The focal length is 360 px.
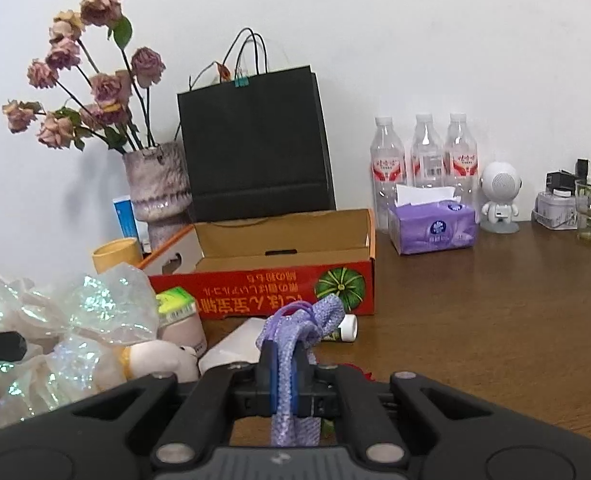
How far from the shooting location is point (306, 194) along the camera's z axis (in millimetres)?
613

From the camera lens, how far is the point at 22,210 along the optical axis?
910 mm

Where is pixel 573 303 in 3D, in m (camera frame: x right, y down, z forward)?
(0.355, 0.073, 0.347)

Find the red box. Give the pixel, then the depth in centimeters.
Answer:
(282, 288), 41.7 centimeters

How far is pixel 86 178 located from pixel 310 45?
0.65m

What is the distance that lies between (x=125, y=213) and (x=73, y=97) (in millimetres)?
368

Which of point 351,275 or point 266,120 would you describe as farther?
point 266,120

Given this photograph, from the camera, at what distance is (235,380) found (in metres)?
0.09

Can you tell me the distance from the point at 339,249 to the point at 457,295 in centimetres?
24.8

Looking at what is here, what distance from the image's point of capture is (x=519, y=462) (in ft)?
0.14

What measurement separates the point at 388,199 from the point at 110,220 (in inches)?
27.13

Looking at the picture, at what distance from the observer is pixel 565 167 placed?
0.60 m

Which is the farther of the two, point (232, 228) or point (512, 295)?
point (232, 228)

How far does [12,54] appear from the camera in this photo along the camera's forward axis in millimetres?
733

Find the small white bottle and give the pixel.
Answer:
[346, 329]

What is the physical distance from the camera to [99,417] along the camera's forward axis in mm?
64

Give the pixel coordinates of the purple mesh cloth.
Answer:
(306, 317)

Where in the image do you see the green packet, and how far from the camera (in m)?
[176,302], 0.358 m

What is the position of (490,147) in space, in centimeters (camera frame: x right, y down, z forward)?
(39.7, -19.4, 63.5)

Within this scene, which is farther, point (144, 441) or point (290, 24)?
point (290, 24)

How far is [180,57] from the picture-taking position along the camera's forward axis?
0.68 m
